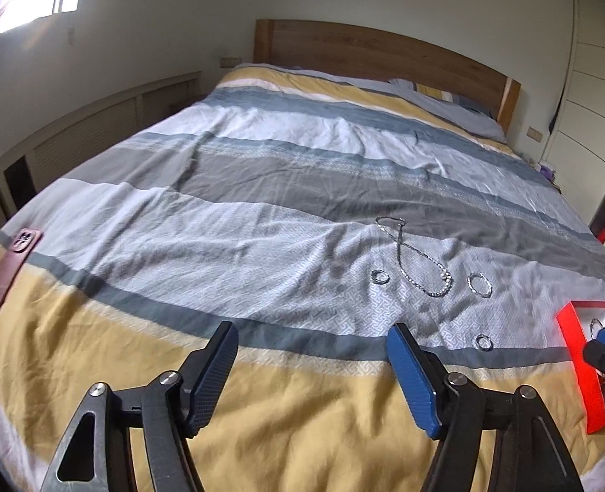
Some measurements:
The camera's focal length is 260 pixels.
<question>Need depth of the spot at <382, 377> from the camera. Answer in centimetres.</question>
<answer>That's 18.7 cm.</answer>
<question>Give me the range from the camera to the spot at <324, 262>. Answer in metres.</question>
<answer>It's 0.282 m away.</answer>
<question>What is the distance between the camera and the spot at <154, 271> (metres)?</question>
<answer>0.244 m from the camera.</answer>
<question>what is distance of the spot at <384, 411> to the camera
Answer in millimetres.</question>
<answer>165 mm or so.</answer>
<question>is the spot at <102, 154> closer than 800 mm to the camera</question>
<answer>Yes</answer>
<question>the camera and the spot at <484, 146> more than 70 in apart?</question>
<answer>No</answer>
